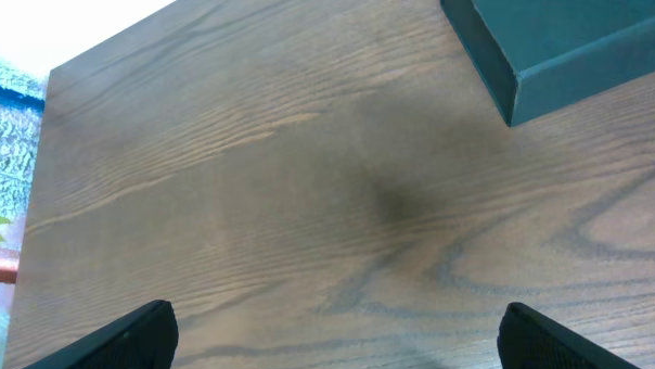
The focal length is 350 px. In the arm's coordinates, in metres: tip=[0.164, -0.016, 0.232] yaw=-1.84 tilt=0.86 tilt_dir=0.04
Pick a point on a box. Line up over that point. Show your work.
Box: at (556, 49)
Going straight down, the gripper lands at: (424, 325)
Gap right in the image ≈ 0.123 m
Gap up in the image ≈ 0.201 m
Image right, in the arm's axes = (cos(yaw), sin(yaw)) = (cos(-1.84), sin(-1.84)) = (-0.266, -0.964)
Image up, in the arm's axes = (-sin(yaw), cos(yaw)) = (0.964, -0.266)
Move = gap right × image right + gap up × image up = 0.123 × (-0.266, -0.964) + 0.201 × (0.964, -0.266) = (0.161, -0.172) m
Goal = tip + move = (0.164, -0.016) + (0.161, -0.172) = (0.325, -0.188) m
Length of the move = √(0.161² + (-0.172)²) = 0.236 m
Lined up before moving (within 0.02 m)? 0.236 ≥ 0.02, so no
